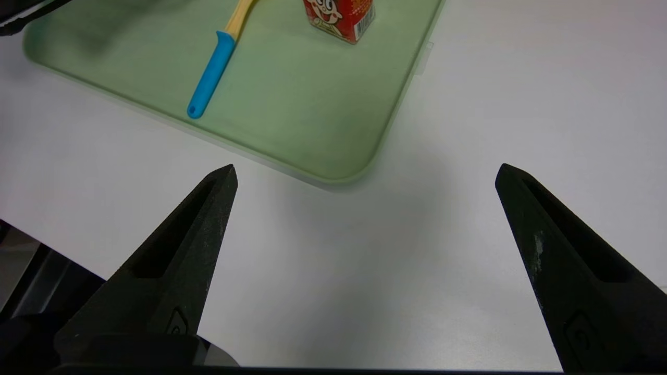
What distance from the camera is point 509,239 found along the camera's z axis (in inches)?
9.04

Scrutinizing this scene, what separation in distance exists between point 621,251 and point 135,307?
271mm

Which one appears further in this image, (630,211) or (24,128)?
(24,128)

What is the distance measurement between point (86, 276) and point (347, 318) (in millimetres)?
331

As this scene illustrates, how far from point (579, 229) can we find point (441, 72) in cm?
21.1

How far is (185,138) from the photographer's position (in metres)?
0.292

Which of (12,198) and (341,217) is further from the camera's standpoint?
(12,198)

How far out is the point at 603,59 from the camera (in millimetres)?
244

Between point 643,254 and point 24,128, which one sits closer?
point 643,254

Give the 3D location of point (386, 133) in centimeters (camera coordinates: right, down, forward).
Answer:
(3.8, -4.3, 25.7)

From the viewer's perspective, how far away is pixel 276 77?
286 millimetres

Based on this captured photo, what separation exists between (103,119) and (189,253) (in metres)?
0.305

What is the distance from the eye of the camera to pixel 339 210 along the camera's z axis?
0.836 ft

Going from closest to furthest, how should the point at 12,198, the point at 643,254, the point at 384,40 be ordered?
1. the point at 643,254
2. the point at 384,40
3. the point at 12,198

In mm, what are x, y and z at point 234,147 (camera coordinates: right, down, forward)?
(-85, -35, 281)

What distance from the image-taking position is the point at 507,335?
0.218 meters

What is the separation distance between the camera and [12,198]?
1.023 ft

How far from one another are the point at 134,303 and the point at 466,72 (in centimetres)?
26.5

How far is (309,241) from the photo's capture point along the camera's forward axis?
25.4cm

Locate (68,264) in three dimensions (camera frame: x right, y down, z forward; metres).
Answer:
(-0.329, 0.092, 0.412)

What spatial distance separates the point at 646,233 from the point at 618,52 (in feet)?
0.430

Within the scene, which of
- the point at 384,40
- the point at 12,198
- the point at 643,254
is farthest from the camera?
the point at 12,198

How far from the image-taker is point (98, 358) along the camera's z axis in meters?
0.054
